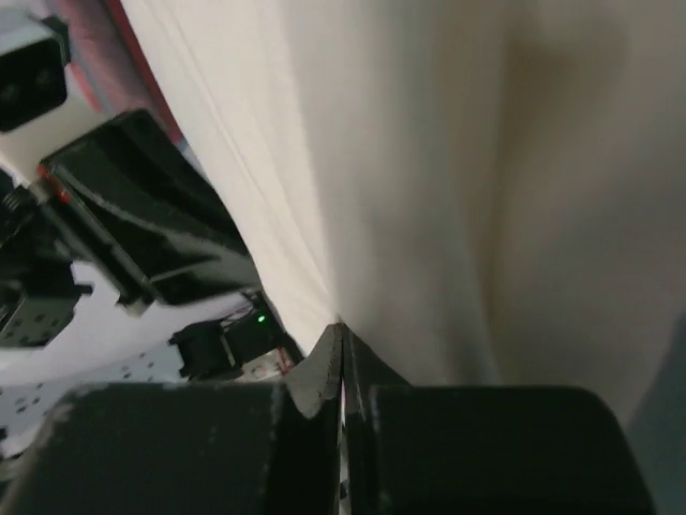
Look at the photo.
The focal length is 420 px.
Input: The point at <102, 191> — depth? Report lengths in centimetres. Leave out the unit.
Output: 20.8
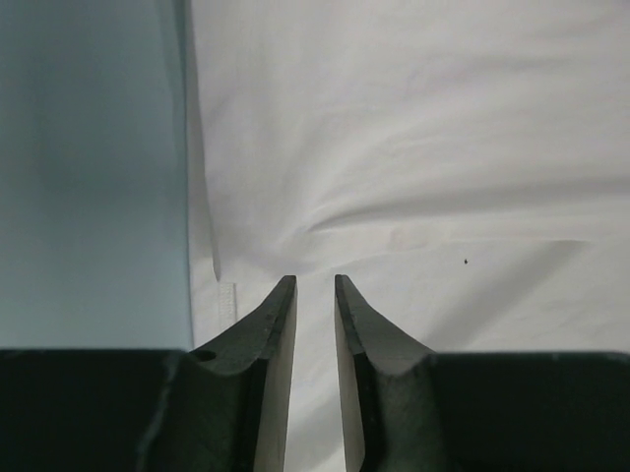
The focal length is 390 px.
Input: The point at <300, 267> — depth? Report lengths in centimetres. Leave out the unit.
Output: 20.5
